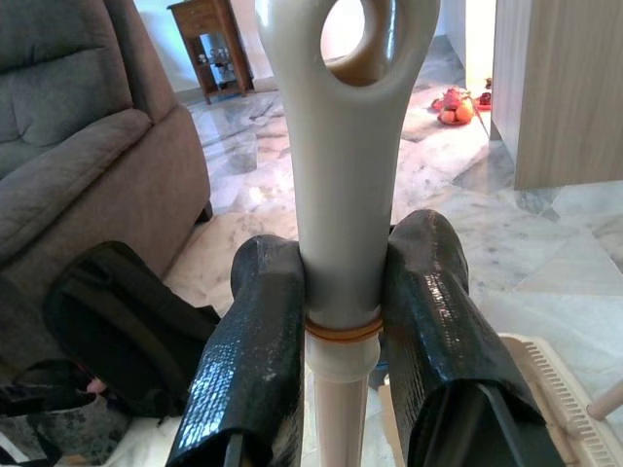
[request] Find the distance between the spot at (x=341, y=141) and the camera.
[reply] Maybe 6.8 centimeters.
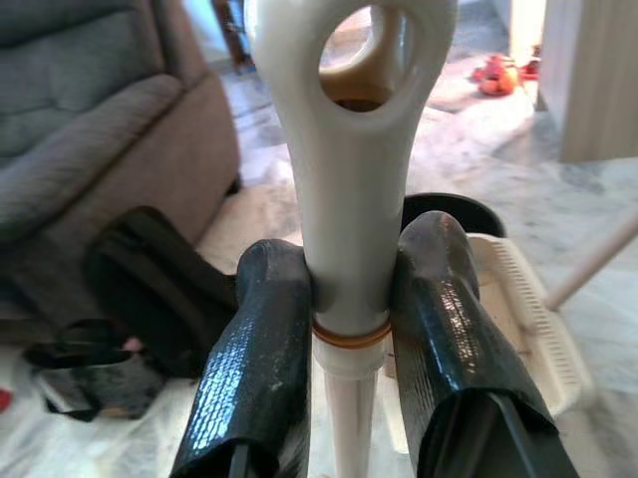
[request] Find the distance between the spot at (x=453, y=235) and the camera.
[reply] Maybe 9.6 centimeters.
